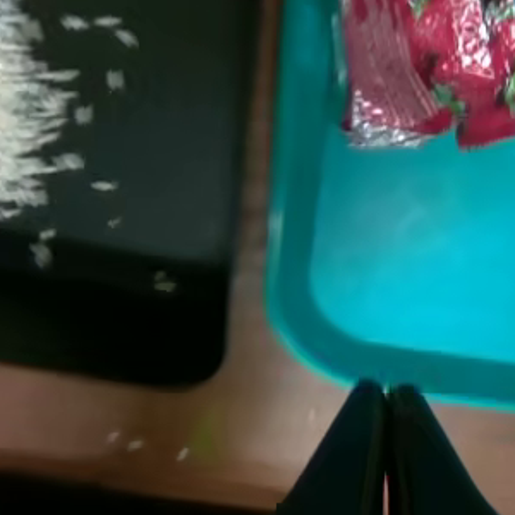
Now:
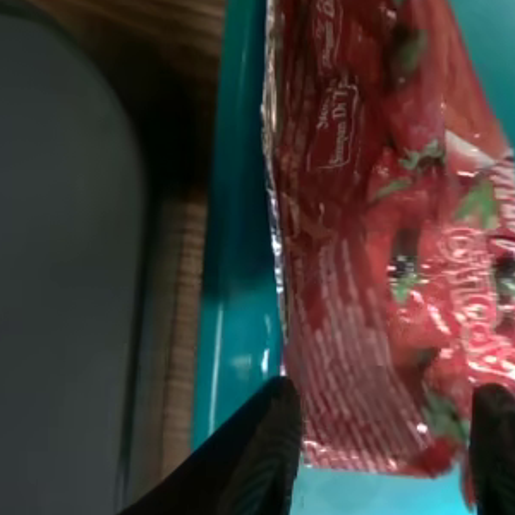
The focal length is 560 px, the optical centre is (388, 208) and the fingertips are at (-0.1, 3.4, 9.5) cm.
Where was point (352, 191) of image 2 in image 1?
out of view
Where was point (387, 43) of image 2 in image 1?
out of view
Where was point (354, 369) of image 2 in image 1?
[385, 56]
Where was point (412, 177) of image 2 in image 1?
out of view
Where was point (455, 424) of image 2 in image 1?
[453, 103]
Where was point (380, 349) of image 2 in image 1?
[402, 47]
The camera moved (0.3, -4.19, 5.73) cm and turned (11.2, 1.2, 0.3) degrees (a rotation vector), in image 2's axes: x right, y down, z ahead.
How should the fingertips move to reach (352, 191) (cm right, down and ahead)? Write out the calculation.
Same point in image 1: out of view, so can't triangulate
Estimated depth ≈ 9.1 cm
Right of the camera = (x - centre x) × depth / focal length = (352 - 388) × 9.1 / 560 = -0.6 cm
Down from the camera = (y - centre y) × depth / focal length = (191 - 208) × 9.1 / 560 = -0.3 cm
Offset = (right, down, depth) - fingertips = (-0.6, -0.3, 9.1) - (-0.1, 3.4, 9.5) = (-0.5, -3.7, -0.4) cm
Would closing now pinch that exact spot? no
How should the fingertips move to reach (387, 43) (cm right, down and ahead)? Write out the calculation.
Same point in image 1: out of view, so can't triangulate
Estimated depth ≈ 8.3 cm
Right of the camera = (x - centre x) × depth / focal length = (387 - 388) × 8.3 / 560 = 0.0 cm
Down from the camera = (y - centre y) × depth / focal length = (43 - 208) × 8.3 / 560 = -2.4 cm
Offset = (right, down, depth) - fingertips = (0.0, -2.4, 8.3) - (-0.1, 3.4, 9.5) = (0.1, -5.8, -1.2) cm
Would closing now pinch that exact spot? no
